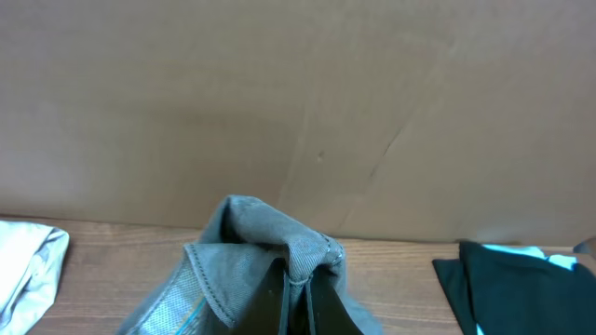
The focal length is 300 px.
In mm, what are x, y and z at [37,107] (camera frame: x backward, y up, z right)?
(-346, 70, -302)

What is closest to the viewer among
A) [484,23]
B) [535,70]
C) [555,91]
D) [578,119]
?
[484,23]

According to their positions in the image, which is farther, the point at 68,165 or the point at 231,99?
the point at 68,165

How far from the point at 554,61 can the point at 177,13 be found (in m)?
0.413

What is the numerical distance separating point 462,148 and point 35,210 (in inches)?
27.87

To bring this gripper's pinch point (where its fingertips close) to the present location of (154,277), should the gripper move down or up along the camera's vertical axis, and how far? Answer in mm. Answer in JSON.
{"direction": "down", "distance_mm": 155}

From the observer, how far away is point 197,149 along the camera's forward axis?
1.357 feet

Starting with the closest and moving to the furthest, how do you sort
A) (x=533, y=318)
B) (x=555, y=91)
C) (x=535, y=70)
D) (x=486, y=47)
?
(x=486, y=47) < (x=535, y=70) < (x=555, y=91) < (x=533, y=318)

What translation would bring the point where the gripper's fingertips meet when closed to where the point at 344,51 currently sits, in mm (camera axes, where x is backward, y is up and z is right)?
(-218, 155, 48)

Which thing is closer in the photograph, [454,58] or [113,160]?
[454,58]

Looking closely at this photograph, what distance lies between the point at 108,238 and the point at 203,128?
32.8 centimetres

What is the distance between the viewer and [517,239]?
715mm

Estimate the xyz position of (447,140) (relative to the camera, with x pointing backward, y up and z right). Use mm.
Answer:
(-434, 41, 214)

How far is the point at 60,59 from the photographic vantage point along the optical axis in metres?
0.300

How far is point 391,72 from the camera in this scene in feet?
1.108

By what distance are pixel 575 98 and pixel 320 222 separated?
1.407 feet

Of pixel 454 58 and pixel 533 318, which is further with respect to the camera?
pixel 533 318

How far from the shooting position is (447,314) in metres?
0.583

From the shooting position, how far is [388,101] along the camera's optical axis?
37.1 cm

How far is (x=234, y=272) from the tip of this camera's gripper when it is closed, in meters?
0.027

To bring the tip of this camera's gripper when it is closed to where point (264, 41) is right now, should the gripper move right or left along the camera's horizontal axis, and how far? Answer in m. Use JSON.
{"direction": "left", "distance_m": 0.033}

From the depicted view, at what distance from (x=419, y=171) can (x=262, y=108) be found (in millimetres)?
281

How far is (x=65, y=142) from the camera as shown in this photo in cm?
39.2

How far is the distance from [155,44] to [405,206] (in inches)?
18.85

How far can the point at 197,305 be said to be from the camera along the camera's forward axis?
0.359 feet

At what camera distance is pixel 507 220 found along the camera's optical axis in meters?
0.638

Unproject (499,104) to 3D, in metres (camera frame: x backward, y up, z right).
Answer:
(-0.390, 0.083, 0.260)
